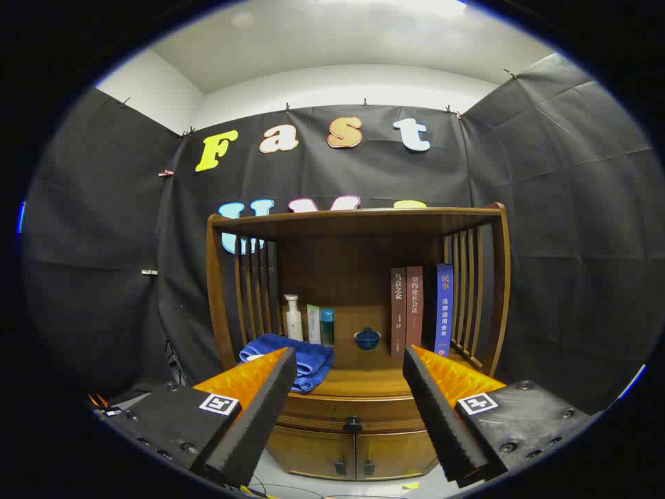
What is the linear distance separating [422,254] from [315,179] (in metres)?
0.72

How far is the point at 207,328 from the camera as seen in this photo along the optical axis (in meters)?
1.08

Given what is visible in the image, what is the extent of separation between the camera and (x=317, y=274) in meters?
0.72

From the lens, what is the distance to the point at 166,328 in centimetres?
102.8

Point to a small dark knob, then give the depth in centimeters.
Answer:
(352, 423), 30.4 centimeters

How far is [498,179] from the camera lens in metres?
0.86

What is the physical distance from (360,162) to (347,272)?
725 mm

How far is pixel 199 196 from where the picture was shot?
45.44 inches

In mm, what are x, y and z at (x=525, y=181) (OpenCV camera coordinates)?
(858, -371, 700)

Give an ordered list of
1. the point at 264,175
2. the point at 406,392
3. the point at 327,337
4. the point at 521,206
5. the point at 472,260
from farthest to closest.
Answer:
the point at 264,175
the point at 521,206
the point at 327,337
the point at 472,260
the point at 406,392

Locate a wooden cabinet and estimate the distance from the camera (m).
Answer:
(357, 388), 0.364 m

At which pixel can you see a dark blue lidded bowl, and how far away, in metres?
(367, 338), 0.552 metres

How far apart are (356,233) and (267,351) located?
0.41m

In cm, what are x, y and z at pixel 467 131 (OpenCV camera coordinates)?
(81.5, -87.1, 104.5)

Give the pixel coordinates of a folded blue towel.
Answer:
(298,360)

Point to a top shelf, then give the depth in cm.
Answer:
[357,218], 39.4 cm

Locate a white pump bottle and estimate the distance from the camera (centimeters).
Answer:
(294, 319), 59.5 centimeters

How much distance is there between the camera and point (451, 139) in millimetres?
1061

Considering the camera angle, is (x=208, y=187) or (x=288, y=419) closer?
(x=288, y=419)

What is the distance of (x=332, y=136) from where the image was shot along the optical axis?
44.51 inches

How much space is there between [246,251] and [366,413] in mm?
494

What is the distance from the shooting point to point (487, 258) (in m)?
0.86

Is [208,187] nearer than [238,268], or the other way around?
[238,268]
